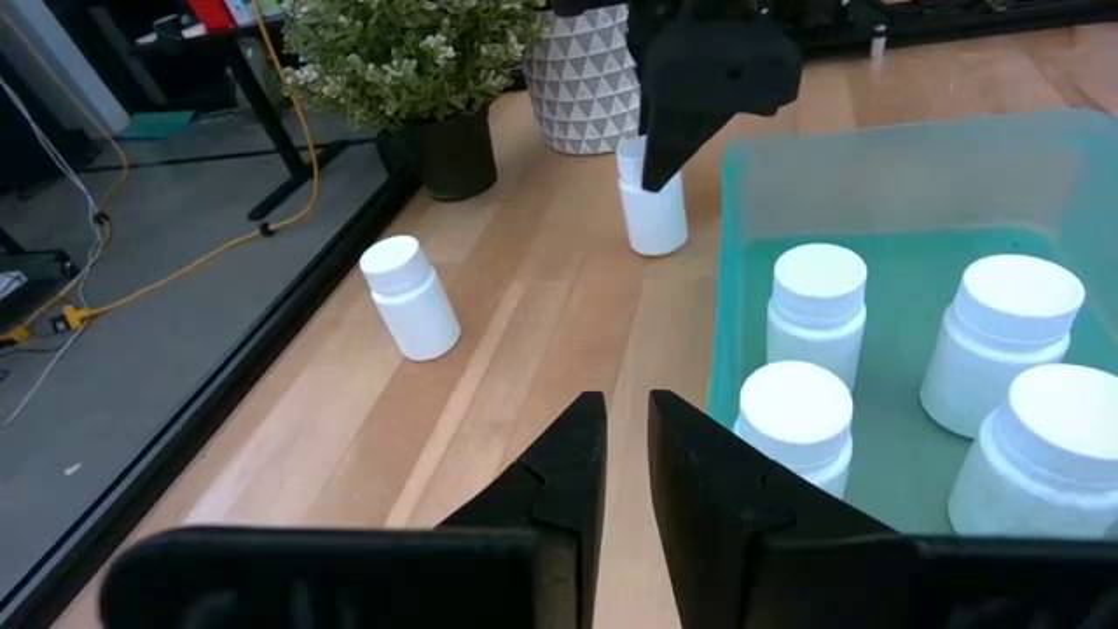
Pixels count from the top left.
<question>Where in 3D space is the white bottle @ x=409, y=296, relative to the camera? Use the camera axes x right, y up, z backward and give the answer in cm.</question>
<answer>-9.0, 1.4, -32.8</answer>
<question>camera frame is x right, y up, z backward. where is the plant, in cm?</question>
<answer>-10.2, 17.3, -37.3</answer>
